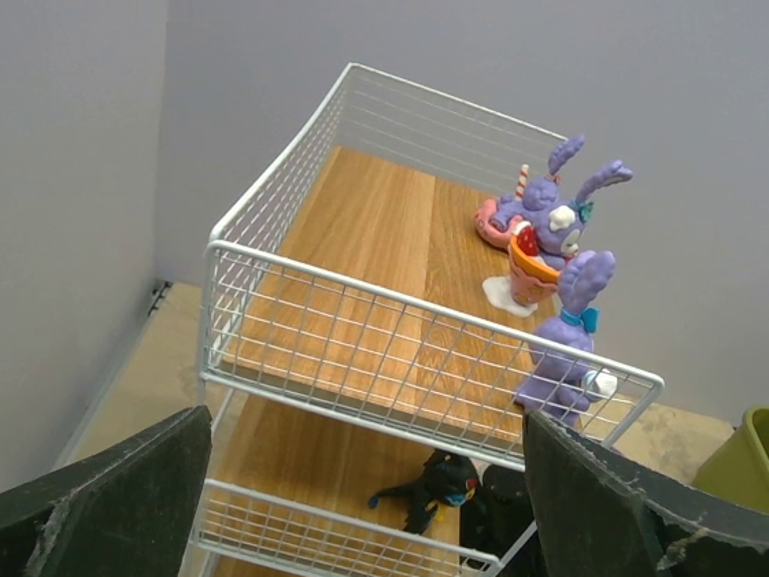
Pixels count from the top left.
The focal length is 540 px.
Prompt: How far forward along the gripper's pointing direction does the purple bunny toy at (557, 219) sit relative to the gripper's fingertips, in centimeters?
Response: 16.9 centimeters

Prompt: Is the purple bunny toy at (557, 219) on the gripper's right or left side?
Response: Right

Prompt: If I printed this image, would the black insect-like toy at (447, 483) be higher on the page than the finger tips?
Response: No

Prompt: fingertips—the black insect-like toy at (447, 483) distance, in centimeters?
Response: 25.0 centimeters

